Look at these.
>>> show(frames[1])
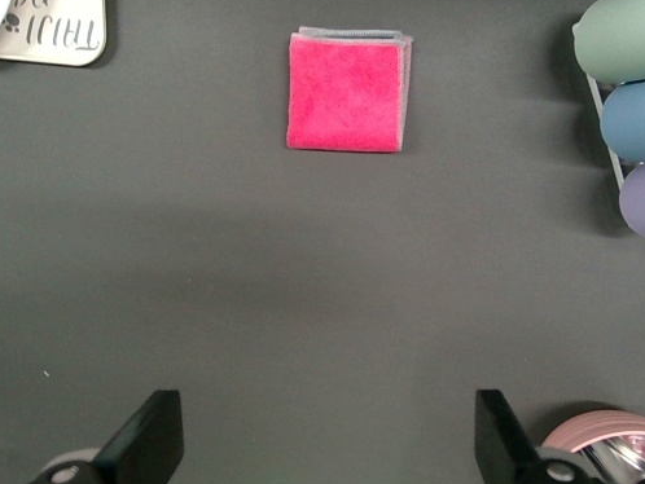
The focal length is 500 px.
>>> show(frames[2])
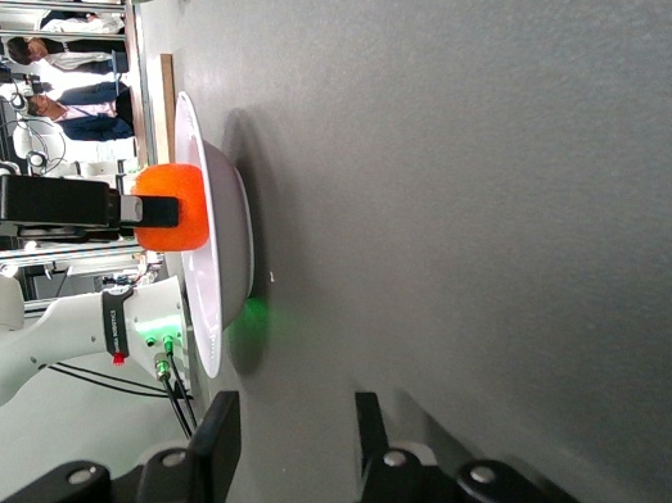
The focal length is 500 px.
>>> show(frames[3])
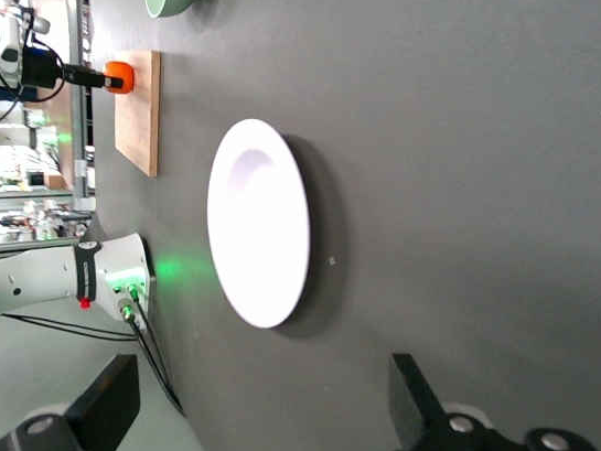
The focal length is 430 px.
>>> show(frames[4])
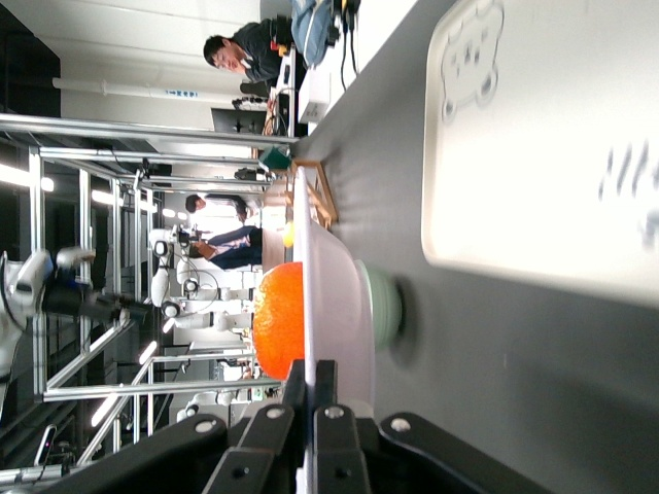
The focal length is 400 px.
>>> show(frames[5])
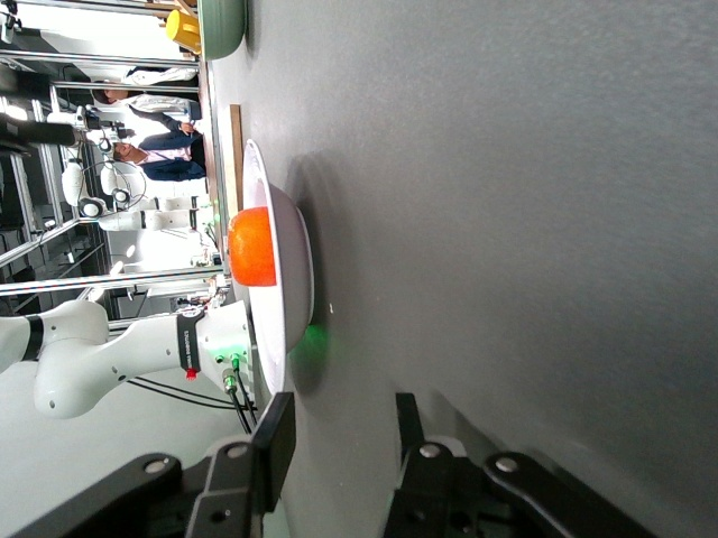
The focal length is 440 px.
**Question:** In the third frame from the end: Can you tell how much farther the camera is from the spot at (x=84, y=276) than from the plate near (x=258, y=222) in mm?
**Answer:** 379 millimeters

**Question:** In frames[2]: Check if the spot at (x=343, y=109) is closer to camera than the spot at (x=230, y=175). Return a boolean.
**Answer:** True

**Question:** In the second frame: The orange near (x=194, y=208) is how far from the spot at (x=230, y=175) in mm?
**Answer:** 41 millimeters

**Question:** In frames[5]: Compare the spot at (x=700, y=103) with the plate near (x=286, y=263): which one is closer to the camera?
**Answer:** The spot at (x=700, y=103)

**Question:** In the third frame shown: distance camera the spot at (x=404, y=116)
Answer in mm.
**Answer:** 311 millimeters

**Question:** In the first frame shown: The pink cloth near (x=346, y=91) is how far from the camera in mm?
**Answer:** 504 millimeters

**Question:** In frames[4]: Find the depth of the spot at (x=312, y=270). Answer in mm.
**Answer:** 167 millimeters

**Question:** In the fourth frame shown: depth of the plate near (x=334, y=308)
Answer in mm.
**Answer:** 168 millimeters

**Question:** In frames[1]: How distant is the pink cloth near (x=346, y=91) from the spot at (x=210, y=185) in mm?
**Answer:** 186 millimeters

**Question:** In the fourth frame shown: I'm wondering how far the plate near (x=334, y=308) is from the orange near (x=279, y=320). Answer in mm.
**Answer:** 35 millimeters

